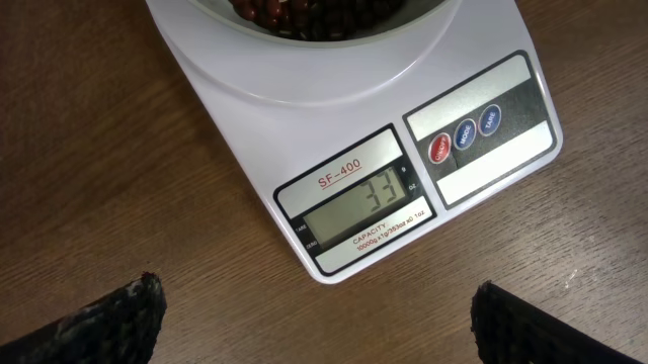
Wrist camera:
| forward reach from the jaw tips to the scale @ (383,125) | 3 inches |
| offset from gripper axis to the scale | 1 inch to the right, 1 inch up |
